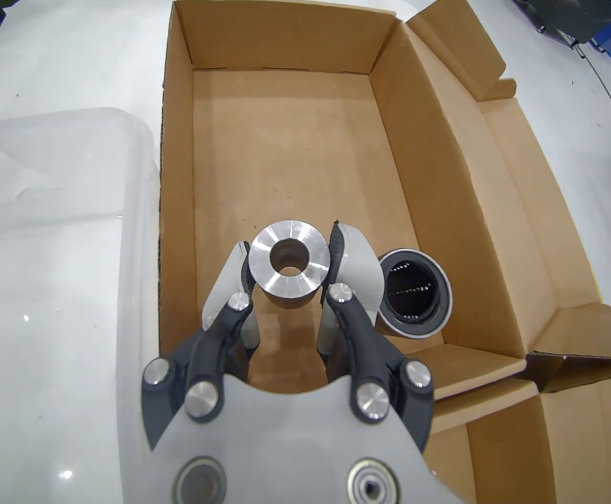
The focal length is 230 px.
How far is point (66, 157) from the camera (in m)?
0.119
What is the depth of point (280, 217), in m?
0.204
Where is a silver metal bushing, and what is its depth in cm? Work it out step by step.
Pixel: (311, 261)
Edge pixels: (261, 231), (317, 289)
Span in the image = sqrt((317 - 261)**2 + (289 - 231)**2) = 81 px
True span ~ 3.8 cm
Distance = focal length * true span / span in the image = 230 * 3.8 / 81 = 10.8 cm
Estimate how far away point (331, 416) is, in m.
0.055
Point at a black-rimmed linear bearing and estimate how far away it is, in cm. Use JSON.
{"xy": [414, 292], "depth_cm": 14.0}
